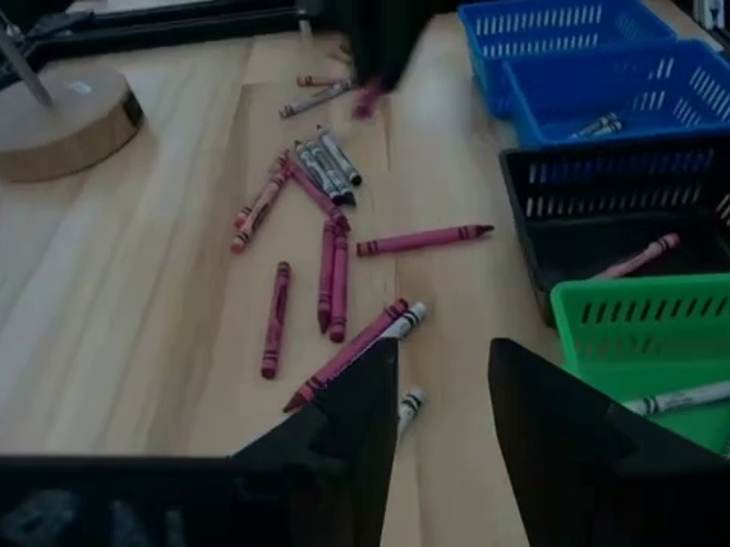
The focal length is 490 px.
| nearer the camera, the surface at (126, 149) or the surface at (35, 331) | the surface at (35, 331) |
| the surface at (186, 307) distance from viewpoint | 12.6 inches |
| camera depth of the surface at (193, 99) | 19.8 inches |
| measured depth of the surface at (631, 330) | 9.3 inches |
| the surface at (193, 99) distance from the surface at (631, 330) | 17.8 inches |
